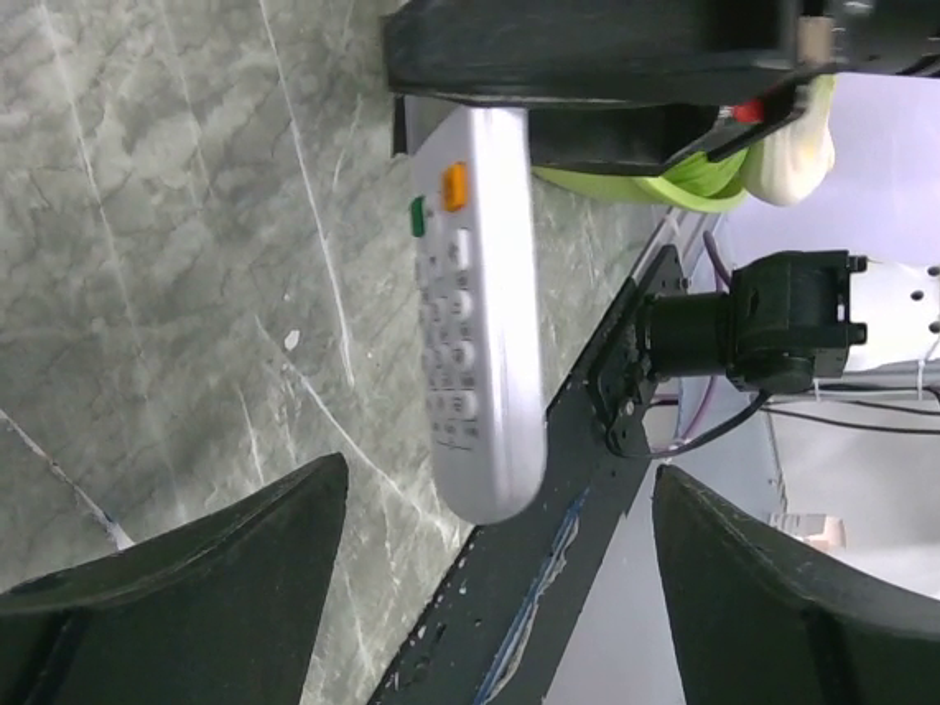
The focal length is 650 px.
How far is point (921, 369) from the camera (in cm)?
70.4
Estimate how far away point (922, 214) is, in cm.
63.9
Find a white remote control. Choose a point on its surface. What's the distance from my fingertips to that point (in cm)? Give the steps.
Where the fingertips would meet: pixel (498, 476), depth ≈ 14.9 cm
White remote control: pixel (470, 210), depth ≈ 14.0 cm
Forward = object depth - fingertip depth = 14.0 - 14.9 = -0.9 cm
Right of the fingertips ≈ -0.6 cm
Down from the fingertips ≈ -5.9 cm
Total distance = sqrt(forward^2 + right^2 + down^2) = sqrt((-0.9)^2 + (-0.6)^2 + (-5.9)^2) = 6.0 cm
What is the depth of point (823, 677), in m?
0.065
